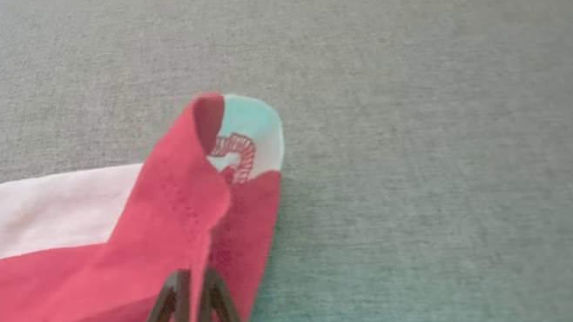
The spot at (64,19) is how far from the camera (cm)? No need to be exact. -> Around 24 cm.
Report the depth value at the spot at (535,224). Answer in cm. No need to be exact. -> Around 14 cm.
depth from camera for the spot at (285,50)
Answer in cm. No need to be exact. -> Around 20 cm.
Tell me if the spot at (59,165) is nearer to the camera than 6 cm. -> Nope.
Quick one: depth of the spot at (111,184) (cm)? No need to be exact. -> Around 14 cm.
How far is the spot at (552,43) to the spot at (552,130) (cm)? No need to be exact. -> Around 6 cm.
